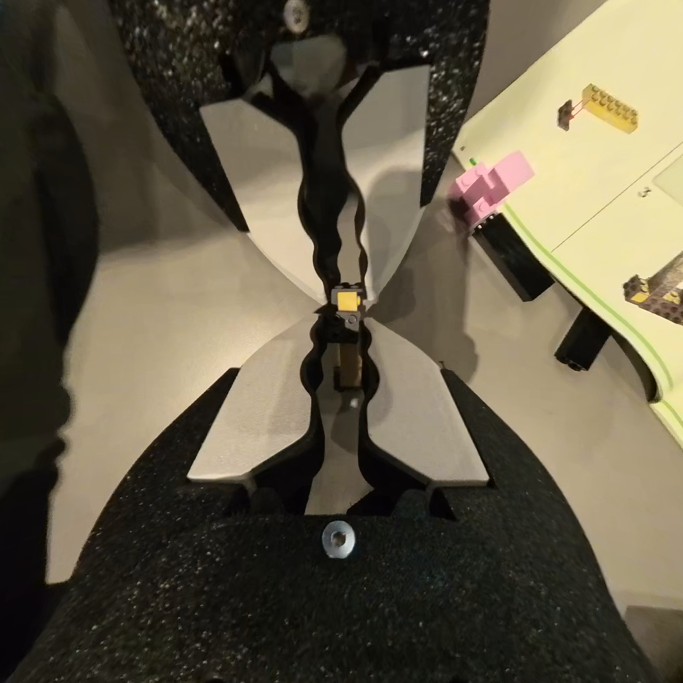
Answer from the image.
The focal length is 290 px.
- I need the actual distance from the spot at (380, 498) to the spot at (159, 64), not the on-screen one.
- Roughly 7.9 in in a straight line.
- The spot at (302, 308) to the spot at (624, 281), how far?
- Roughly 6.8 in.
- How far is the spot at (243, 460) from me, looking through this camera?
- I'd say 2.6 in.
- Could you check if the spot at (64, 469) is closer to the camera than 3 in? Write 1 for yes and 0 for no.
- 0
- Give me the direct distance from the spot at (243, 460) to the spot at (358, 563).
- That's roughly 1.3 in.
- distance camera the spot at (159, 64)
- Its depth is about 3.0 in.
